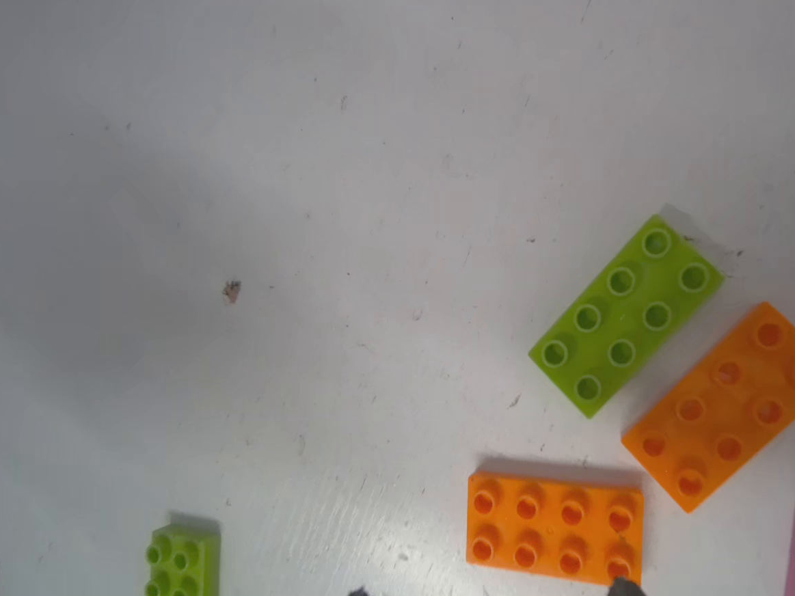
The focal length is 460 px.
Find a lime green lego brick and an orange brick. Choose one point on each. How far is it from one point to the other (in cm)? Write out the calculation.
Lime green lego brick: pixel (658, 281), depth ≈ 15.4 cm
Orange brick: pixel (763, 374), depth ≈ 14.4 cm
Offset across the image ≈ 4.0 cm
Depth offset = 15.4 − 14.4 = 1.0 cm
Straight-line distance = √(offset across the image² + depth offset²) = √(4.0² + 1.0²) = 4.1 cm
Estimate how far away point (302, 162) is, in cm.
20.4
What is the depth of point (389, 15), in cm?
19.4
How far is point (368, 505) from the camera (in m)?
0.192
